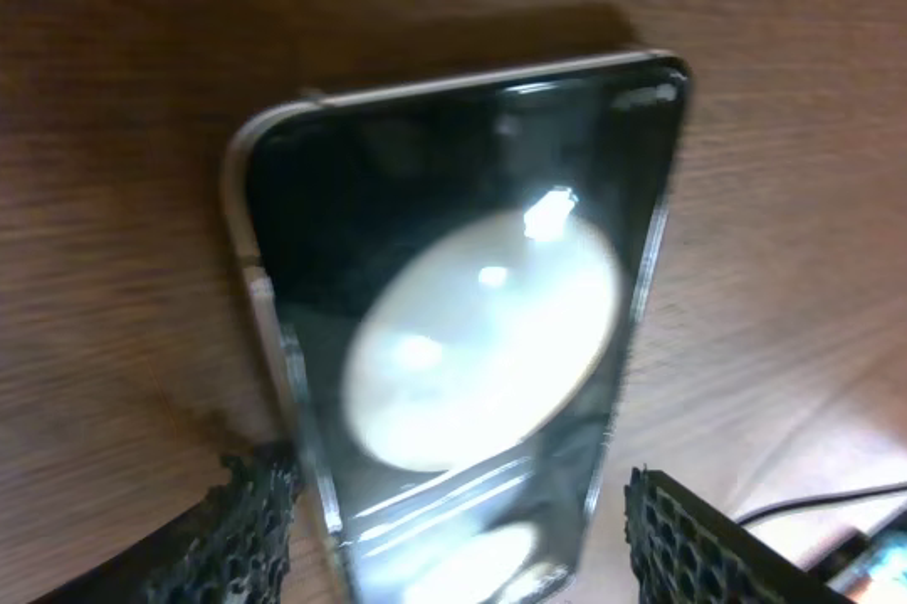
**Question:** Work out where to send the fingers, relative to themselves, to reach the phone.
A) left 0 cm, up 5 cm and forward 0 cm
B) left 0 cm, down 5 cm and forward 0 cm
**Answer:** A)

